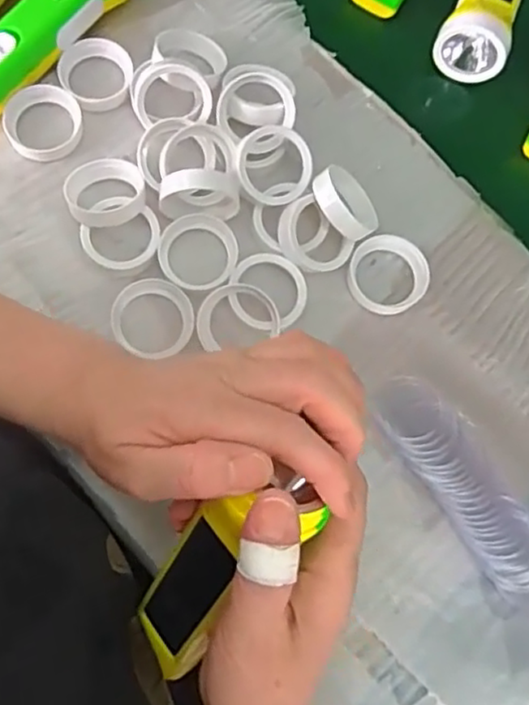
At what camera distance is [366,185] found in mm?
466

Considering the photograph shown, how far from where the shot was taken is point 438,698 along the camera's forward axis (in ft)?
1.33

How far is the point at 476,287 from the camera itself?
456mm

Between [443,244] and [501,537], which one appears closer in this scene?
[501,537]

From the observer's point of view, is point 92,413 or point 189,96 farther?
point 189,96

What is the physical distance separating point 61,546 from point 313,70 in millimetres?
378

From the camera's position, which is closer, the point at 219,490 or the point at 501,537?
the point at 219,490

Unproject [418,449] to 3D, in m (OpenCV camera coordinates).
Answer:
(0.097, 0.060, 0.427)

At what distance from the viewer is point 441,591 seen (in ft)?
1.38

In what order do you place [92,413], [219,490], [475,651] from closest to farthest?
1. [219,490]
2. [92,413]
3. [475,651]

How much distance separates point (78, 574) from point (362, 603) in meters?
0.19

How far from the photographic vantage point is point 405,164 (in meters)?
0.47

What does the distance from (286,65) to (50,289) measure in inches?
9.67

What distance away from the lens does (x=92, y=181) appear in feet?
1.42

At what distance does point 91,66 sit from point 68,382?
0.27 meters

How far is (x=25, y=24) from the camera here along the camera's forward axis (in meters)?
0.41

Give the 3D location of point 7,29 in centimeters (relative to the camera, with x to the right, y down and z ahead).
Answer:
(-17.6, -22.1, 41.2)

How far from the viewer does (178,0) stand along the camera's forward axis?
0.48 metres

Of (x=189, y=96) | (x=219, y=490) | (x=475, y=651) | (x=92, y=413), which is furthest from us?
(x=189, y=96)

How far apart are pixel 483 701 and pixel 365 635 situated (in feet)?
0.25

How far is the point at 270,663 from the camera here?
0.878 feet

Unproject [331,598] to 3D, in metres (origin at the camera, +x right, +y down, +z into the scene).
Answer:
(0.027, 0.102, 0.283)

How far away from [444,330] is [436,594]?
0.545ft
